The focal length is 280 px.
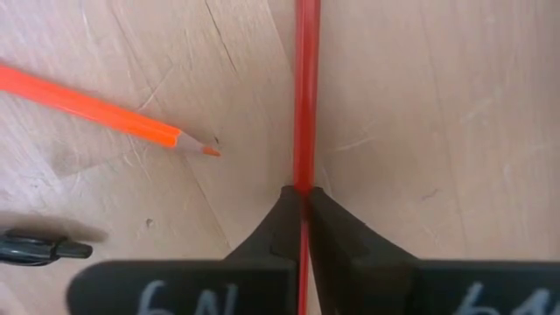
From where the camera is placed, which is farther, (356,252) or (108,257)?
(108,257)

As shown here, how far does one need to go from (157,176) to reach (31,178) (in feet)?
0.149

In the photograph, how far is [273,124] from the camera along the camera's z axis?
0.328ft

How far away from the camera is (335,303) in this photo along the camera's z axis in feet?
0.225

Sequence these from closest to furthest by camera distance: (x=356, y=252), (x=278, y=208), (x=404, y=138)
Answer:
1. (x=356, y=252)
2. (x=278, y=208)
3. (x=404, y=138)

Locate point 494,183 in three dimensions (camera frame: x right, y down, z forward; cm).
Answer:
(8.6, 1.1, 11.2)

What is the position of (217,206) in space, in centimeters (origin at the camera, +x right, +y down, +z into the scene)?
(-2.3, 1.9, 10.9)

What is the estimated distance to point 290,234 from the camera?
0.068 metres

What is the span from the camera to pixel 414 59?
95 mm

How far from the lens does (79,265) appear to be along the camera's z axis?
0.378 feet

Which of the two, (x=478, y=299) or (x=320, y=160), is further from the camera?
(x=320, y=160)

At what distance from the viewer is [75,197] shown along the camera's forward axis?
0.105 metres

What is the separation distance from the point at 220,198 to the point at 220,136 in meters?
0.024

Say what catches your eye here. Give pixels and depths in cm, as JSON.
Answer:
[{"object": "red pencil", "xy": [305, 97], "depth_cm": 9.6}, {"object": "orange pencil", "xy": [101, 112], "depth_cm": 9.3}]

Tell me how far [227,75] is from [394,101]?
2.30 inches

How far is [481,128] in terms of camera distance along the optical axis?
0.104m

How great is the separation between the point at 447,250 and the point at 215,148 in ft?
0.349

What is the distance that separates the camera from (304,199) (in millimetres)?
100
